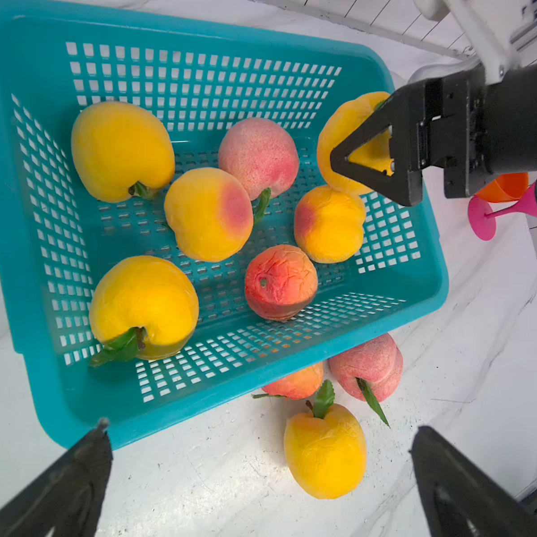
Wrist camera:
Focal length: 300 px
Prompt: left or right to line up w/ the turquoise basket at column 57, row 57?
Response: left

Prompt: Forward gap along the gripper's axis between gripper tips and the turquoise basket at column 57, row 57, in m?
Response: 0.190 meters

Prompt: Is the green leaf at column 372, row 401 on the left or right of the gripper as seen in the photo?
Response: right

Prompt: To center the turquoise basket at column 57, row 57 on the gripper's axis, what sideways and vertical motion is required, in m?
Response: left: 0.137 meters / up: 0.117 meters

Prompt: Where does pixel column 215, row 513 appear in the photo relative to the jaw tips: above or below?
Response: below

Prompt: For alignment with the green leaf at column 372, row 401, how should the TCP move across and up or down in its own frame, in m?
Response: right: 0.118 meters / down: 0.153 meters

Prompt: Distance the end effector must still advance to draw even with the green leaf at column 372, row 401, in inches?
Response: 5.7 inches

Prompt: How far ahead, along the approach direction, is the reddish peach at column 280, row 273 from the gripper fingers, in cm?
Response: 17.3 centimeters

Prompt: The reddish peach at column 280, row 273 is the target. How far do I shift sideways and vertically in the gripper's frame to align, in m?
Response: right: 0.026 meters / down: 0.035 meters

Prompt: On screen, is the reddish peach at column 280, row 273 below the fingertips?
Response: no

